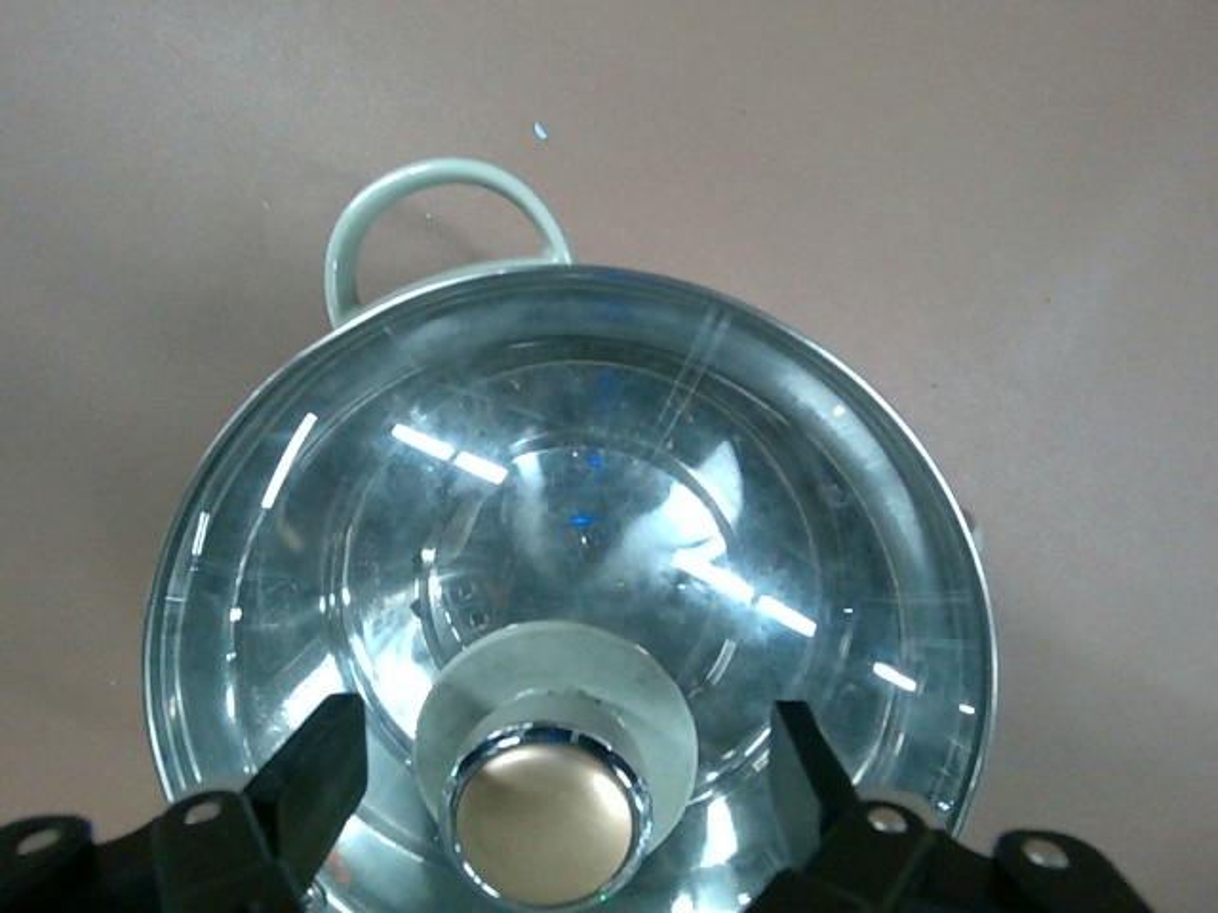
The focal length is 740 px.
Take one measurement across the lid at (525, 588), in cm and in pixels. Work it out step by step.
Actual span: about 22.3 cm
Edges: (155, 588), (984, 588)
Span in pixels = 984 - 155 = 829 px
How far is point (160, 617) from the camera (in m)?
0.20
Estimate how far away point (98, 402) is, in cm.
33.2
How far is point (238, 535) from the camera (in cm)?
21.1
